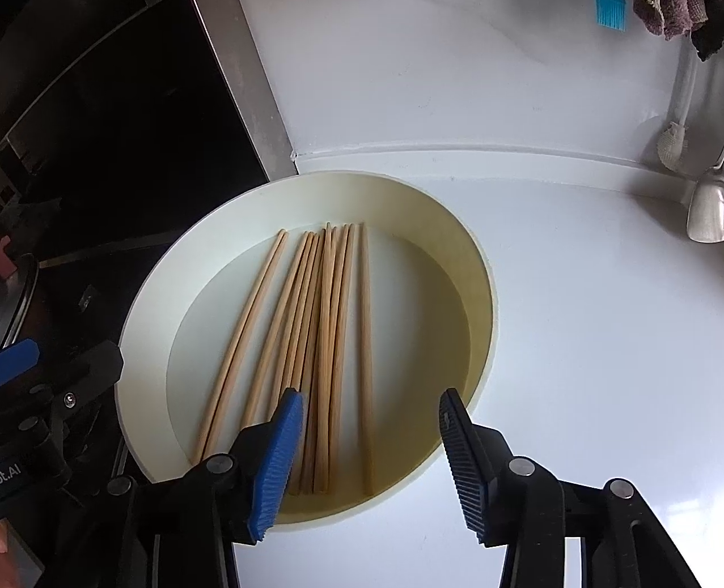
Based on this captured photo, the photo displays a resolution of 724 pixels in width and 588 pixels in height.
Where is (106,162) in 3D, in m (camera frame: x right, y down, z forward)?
(-0.327, -0.174, 0.335)

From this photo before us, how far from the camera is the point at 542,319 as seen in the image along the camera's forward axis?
265 millimetres

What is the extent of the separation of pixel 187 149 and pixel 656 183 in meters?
0.559

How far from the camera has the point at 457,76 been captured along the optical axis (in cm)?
29.8

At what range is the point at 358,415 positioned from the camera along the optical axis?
22.3 centimetres

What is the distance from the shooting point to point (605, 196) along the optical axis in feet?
1.110

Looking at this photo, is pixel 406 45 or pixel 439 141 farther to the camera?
pixel 439 141

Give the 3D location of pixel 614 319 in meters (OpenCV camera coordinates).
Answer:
(0.223, 0.019, 0.249)

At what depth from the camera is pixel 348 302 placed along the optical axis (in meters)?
0.279

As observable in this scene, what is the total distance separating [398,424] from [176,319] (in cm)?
22.4

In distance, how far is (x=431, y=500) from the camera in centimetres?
20.0

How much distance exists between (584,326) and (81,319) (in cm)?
50.4

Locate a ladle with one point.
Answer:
(715, 205)

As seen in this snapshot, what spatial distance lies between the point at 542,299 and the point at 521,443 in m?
0.127

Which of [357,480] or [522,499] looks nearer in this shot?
[522,499]

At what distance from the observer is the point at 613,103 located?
0.267m

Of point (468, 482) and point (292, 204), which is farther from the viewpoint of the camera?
point (292, 204)

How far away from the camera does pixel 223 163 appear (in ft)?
1.086
